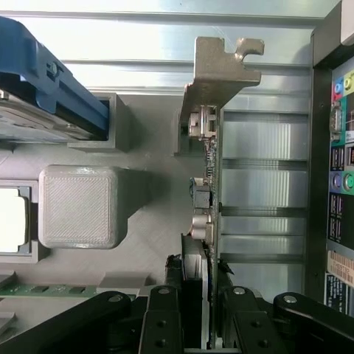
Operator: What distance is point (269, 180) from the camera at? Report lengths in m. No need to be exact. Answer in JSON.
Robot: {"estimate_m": 0.24}
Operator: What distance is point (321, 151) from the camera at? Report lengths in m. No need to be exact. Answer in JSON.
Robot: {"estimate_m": 0.22}
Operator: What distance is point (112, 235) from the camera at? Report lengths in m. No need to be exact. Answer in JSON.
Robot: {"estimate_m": 0.10}
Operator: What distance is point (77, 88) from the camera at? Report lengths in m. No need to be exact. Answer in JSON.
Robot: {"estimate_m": 0.14}
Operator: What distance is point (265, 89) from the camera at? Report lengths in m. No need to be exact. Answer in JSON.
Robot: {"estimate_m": 0.24}
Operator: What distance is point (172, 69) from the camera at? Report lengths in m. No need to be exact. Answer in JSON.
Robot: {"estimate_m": 0.24}
